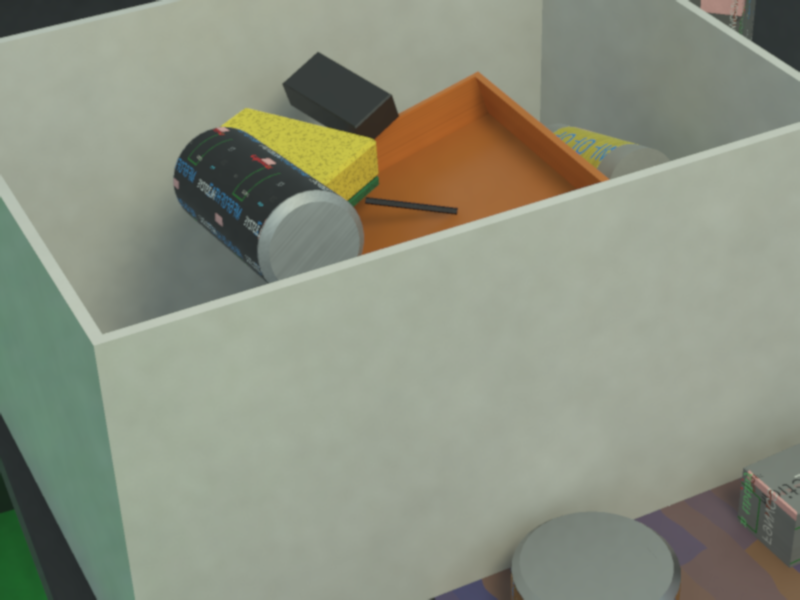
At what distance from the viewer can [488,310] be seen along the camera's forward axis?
2.659 feet

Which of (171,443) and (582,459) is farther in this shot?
(582,459)

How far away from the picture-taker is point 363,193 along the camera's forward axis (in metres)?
0.943

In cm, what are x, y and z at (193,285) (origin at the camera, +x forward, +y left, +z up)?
(109.4, 13.1, 0.9)

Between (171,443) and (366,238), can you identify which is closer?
(171,443)

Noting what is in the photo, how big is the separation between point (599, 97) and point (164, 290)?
11.75 inches

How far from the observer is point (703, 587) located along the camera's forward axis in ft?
2.946

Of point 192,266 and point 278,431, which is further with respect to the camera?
point 192,266

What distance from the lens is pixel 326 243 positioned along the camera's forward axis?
2.617ft

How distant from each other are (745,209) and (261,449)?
10.63 inches

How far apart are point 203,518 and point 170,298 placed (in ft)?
1.045

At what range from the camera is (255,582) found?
0.831 meters

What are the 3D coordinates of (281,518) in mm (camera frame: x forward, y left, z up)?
(817, 56, -104)

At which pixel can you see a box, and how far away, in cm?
[340, 98], 98.1 cm

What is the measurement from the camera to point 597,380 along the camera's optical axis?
0.871m

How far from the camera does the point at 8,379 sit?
0.965 meters

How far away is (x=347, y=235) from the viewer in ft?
2.628

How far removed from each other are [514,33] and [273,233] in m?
0.378
